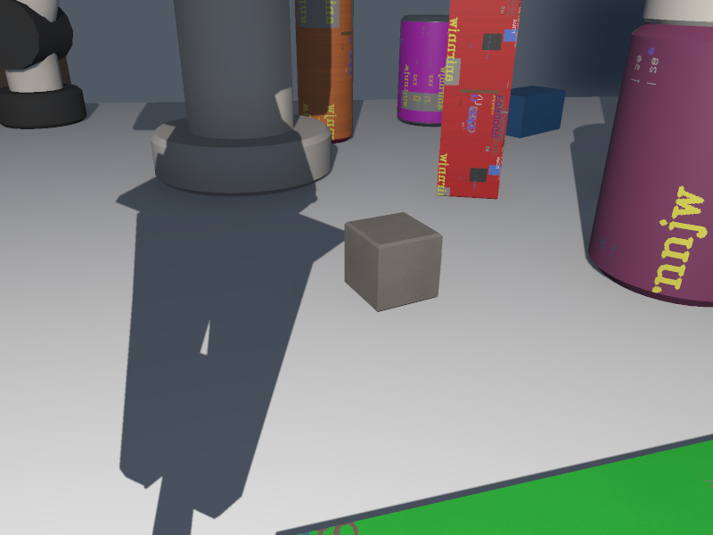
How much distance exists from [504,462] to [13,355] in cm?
19.0

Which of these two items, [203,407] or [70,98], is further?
[70,98]

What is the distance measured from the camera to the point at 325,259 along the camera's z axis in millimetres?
312

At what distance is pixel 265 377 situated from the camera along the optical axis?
0.22 meters

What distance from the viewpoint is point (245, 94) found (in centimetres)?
40.3

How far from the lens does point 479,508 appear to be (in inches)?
5.90

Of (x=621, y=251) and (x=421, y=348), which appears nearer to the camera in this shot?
(x=421, y=348)

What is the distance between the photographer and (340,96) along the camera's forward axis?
20.97 inches

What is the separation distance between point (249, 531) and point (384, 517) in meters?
0.04

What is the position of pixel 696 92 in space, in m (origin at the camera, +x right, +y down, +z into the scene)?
(0.137, -0.071, 0.232)

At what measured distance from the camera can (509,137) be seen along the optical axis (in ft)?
1.91

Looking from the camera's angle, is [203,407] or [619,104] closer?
[203,407]

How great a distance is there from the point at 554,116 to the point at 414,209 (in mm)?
305

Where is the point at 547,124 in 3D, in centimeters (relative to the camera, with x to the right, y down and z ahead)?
(20.1, -15.1, 60.5)

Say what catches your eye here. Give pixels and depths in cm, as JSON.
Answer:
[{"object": "cube", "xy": [392, 260], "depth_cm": 25.2}, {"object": "block", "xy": [534, 111], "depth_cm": 58.1}]

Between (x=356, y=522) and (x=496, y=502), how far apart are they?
38 mm

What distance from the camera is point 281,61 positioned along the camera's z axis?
411 millimetres

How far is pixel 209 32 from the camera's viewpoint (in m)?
0.39
